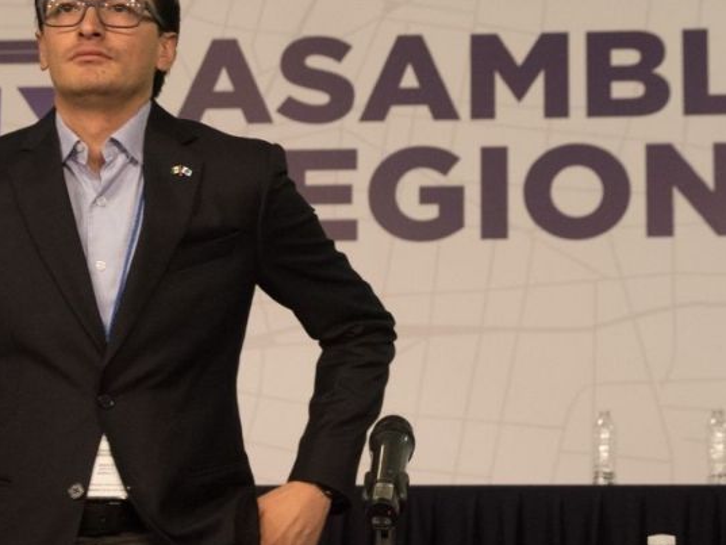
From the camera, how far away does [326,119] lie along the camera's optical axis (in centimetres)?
1250

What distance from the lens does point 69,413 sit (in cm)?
454

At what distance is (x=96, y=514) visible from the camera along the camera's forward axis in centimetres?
450

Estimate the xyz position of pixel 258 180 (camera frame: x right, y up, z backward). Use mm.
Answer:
(-137, 121, -4952)

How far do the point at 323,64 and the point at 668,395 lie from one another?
5.37ft

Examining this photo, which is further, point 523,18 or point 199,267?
point 523,18

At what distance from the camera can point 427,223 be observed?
12329 millimetres

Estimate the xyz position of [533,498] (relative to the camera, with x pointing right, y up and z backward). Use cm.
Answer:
(44, -58, -967)

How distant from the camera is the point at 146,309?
15.2 ft

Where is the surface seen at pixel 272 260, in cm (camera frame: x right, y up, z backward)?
(-12, 2, -498)

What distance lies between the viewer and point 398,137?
1243cm

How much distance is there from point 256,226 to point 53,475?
582mm

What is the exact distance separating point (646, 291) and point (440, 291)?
676 millimetres

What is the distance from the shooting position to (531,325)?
39.9ft

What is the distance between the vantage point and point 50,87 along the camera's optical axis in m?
12.6

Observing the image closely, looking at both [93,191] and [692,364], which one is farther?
[692,364]

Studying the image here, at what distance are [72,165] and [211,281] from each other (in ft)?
0.86

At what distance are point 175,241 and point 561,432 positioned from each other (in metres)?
7.41

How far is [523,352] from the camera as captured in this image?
12153 millimetres

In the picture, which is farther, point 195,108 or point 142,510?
point 195,108

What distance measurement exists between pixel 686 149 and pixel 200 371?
301 inches
